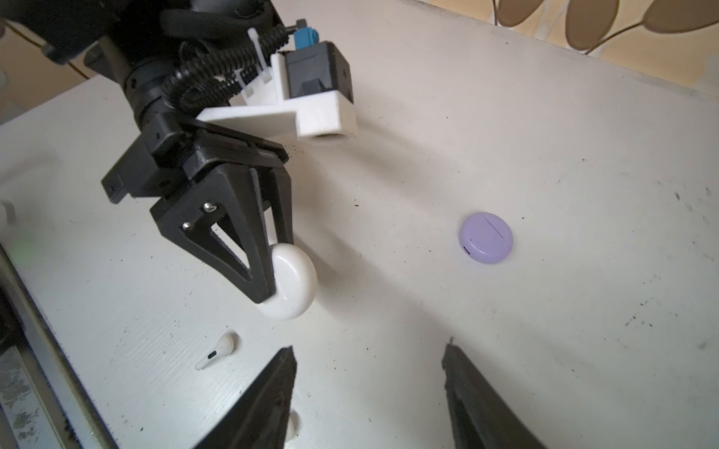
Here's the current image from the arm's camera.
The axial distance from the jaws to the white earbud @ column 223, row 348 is 82 mm.
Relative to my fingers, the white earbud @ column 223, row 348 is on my left.
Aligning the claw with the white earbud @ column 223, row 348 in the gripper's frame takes 122 mm to the left and 99 mm down.
